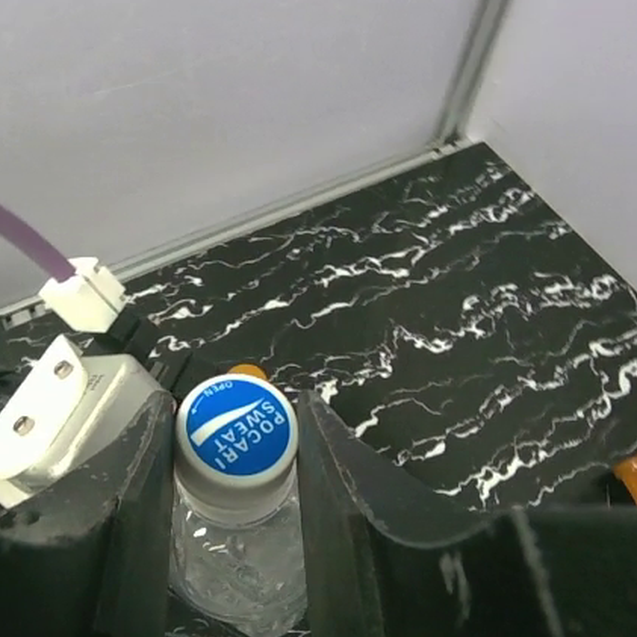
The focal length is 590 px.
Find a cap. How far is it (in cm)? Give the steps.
Position in the image: (236, 435)
Edge pixels: (236, 374), (236, 524)
Span in pixels = 524 - 374 = 150 px
True span ≈ 3.3 cm
Depth = focal length * true span / span in pixels = 590 * 3.3 / 150 = 13.0 cm
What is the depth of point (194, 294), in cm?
71.4
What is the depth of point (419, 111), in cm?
83.5
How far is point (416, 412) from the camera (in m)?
0.636
